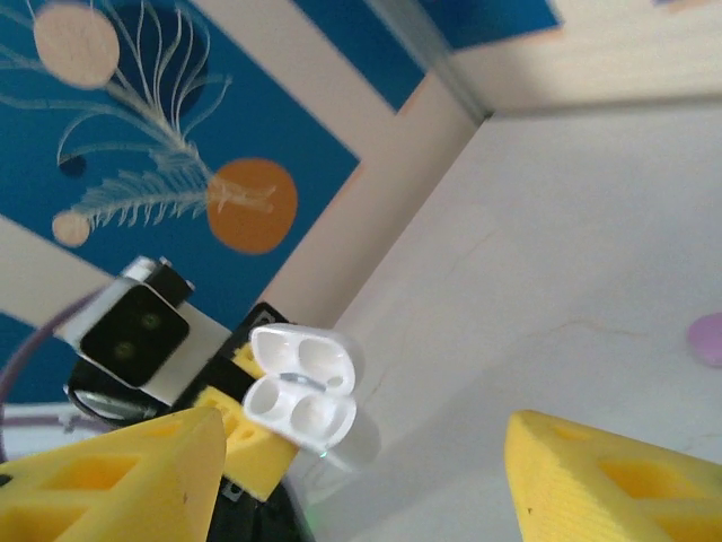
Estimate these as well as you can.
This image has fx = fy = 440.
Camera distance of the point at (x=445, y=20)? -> around 73.3 centimeters
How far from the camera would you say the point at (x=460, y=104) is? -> around 87.3 centimeters
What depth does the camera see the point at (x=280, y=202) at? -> around 77.9 centimeters
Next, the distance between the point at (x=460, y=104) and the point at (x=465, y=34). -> around 15.7 centimeters
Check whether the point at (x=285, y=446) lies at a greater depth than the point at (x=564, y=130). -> nope
